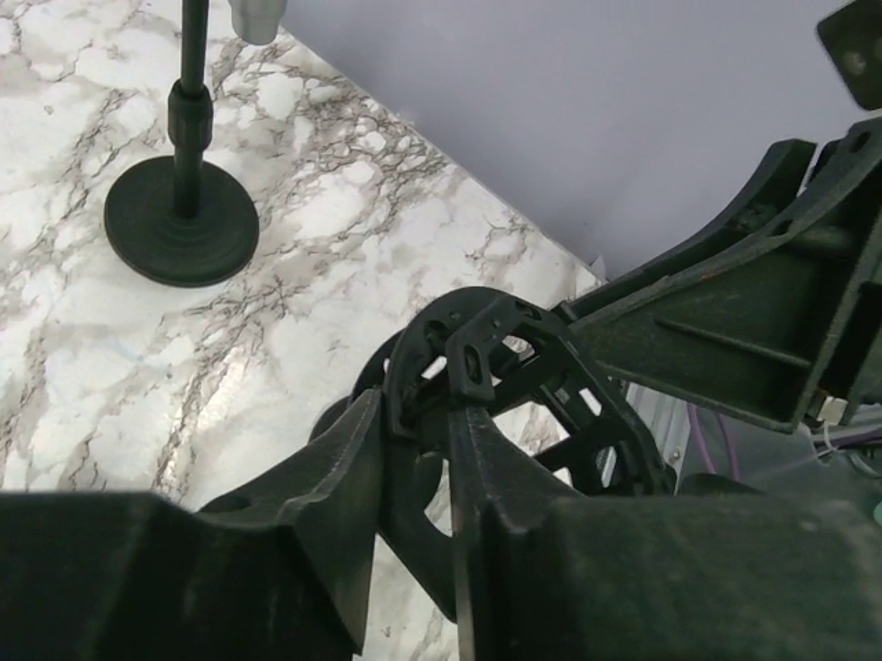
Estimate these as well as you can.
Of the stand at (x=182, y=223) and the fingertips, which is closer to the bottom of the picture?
The fingertips.

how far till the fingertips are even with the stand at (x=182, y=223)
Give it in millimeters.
About 245 millimeters.

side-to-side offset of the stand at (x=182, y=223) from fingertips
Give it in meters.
Left by 0.192 meters.

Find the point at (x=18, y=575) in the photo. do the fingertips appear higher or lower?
Higher.

